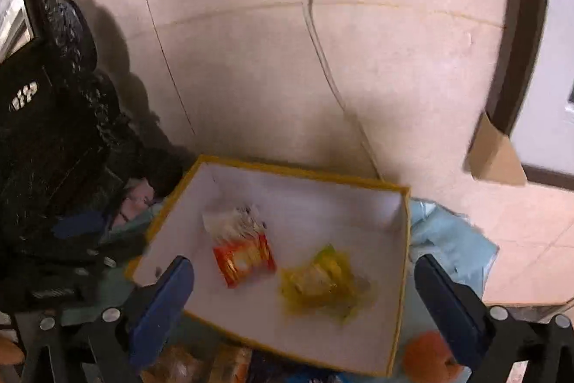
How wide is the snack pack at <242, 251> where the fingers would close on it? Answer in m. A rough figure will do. 0.08 meters
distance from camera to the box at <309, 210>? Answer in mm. 410 millimeters
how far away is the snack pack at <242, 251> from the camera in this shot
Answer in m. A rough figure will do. 0.36 meters
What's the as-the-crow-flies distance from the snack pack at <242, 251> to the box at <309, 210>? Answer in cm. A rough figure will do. 12 centimeters
